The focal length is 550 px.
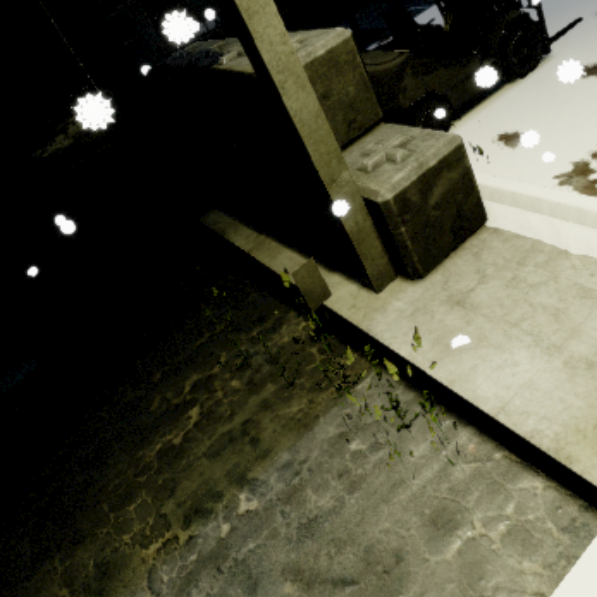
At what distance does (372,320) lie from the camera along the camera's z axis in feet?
15.5

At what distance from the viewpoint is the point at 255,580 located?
399cm

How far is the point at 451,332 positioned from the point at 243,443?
2.06m

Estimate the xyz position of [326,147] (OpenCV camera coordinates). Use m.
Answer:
(0.22, -1.18, 4.13)

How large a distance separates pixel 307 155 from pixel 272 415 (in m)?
2.34

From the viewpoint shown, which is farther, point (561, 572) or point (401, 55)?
point (401, 55)

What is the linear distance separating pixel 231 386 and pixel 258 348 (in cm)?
50

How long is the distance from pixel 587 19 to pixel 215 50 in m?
5.19

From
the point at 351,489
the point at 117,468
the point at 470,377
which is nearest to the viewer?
the point at 470,377

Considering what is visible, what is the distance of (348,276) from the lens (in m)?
5.32

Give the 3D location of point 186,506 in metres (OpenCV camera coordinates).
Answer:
(-0.88, 1.63, 4.80)

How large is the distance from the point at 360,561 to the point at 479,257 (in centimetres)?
250

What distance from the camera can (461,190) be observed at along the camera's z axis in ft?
15.2

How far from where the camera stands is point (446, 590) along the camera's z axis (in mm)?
3333

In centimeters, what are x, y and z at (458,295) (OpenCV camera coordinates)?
(132, -5, 448)

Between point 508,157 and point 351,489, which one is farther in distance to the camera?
point 508,157

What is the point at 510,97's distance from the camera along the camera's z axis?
6.31 meters

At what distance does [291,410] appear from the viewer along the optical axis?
504 cm

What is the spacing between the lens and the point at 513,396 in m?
3.61

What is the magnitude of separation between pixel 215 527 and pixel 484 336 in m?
2.47

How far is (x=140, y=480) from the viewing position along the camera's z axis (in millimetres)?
5323

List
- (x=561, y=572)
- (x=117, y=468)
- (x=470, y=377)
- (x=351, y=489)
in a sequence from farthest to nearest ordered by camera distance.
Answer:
(x=117, y=468)
(x=351, y=489)
(x=470, y=377)
(x=561, y=572)

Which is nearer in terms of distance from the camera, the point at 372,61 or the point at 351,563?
the point at 351,563
